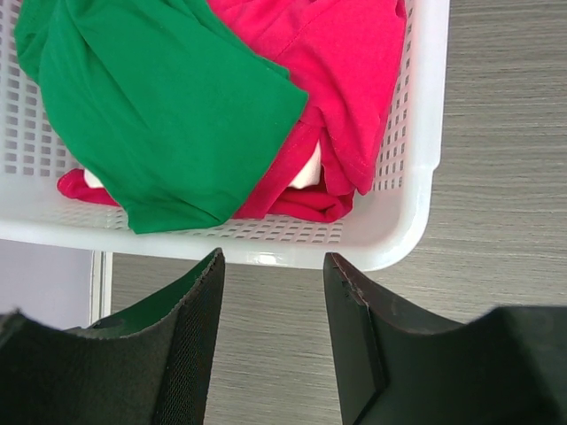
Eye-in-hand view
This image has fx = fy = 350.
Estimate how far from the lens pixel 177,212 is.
The estimated depth of pixel 177,212 from the camera is 9.9in.
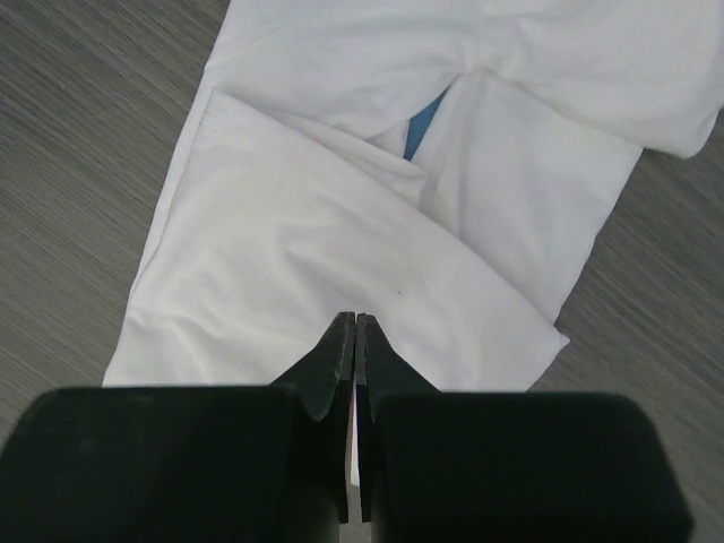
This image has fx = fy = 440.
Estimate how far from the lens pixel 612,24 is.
The estimated depth of pixel 612,24 from the camera is 8.2in.
